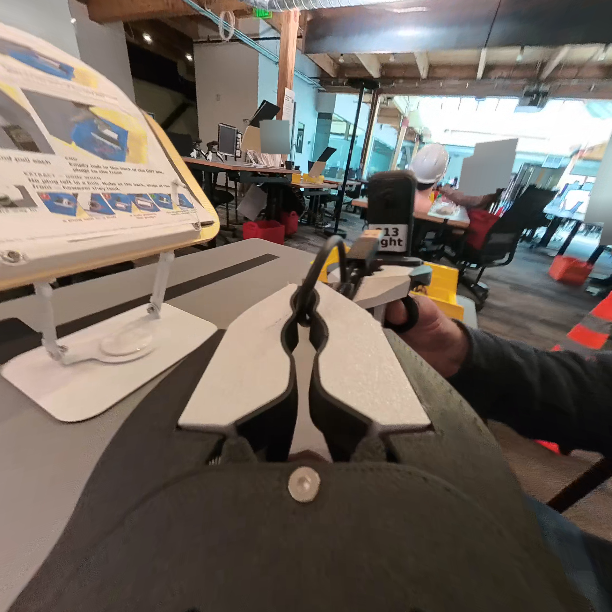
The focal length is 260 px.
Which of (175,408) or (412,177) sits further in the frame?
(412,177)

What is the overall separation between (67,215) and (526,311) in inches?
128.35

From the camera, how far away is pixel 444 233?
5.382 ft

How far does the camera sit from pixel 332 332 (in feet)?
0.301

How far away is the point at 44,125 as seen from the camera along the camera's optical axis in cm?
28.0

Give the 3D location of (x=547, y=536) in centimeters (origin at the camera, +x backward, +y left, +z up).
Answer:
(-28.1, -26.4, -25.2)

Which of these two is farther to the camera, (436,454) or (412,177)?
(412,177)

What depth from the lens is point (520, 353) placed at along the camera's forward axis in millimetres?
292

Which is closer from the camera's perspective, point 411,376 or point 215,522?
point 215,522

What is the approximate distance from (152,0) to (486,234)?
21.246ft

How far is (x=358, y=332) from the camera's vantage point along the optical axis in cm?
9.2

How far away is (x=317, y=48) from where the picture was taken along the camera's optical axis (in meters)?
3.794

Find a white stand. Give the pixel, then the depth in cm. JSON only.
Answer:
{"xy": [127, 365], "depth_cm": 35.0}

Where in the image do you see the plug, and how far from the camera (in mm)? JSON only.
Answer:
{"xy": [364, 245], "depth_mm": 160}

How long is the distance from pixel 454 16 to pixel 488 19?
1.232 ft

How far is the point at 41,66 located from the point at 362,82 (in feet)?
12.534

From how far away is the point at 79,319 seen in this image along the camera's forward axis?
0.427 m

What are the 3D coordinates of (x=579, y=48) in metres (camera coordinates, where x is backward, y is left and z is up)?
(-4.190, -4.461, 4.200)

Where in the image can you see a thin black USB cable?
(318,265)

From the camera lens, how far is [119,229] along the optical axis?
11.18 inches
